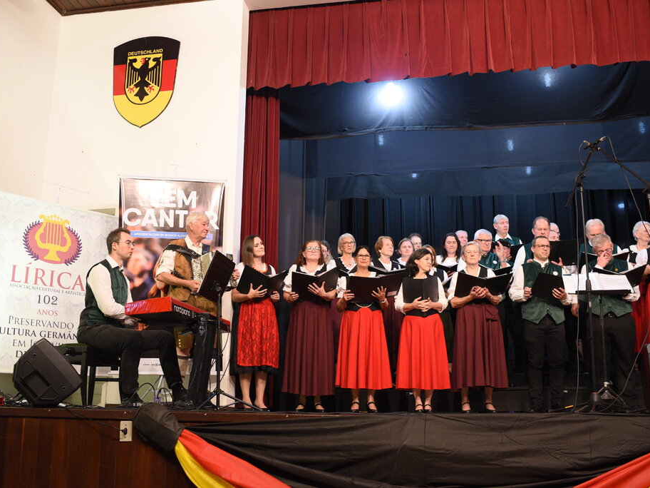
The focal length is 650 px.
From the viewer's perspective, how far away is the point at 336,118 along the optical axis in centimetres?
671

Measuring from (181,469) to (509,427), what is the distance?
6.05 ft

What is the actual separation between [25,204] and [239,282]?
86.5 inches

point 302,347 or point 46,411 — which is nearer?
point 46,411

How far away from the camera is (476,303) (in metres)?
4.99

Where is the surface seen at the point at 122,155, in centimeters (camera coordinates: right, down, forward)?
(-201, -88, 644)

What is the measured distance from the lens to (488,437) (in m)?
3.58

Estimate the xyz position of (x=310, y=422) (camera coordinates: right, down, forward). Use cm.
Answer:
(-8, 101, 367)

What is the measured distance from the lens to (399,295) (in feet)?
16.5

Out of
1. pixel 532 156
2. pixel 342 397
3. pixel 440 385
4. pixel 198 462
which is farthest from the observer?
pixel 532 156

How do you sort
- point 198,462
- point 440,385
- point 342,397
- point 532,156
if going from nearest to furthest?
point 198,462 < point 440,385 < point 342,397 < point 532,156

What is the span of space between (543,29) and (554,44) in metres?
0.19

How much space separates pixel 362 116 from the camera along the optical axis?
6.63 meters

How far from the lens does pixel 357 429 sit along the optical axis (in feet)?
11.9

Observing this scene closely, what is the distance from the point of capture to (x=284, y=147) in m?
7.30

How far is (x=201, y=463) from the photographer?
356cm

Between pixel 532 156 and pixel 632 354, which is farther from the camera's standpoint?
pixel 532 156

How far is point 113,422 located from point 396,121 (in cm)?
407

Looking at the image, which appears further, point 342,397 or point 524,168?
point 524,168

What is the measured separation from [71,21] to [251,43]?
2.00m

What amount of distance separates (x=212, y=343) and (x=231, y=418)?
76 centimetres

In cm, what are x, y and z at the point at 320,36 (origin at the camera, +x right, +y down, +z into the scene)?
(-5, -209, 656)

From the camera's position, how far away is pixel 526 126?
6.61 meters
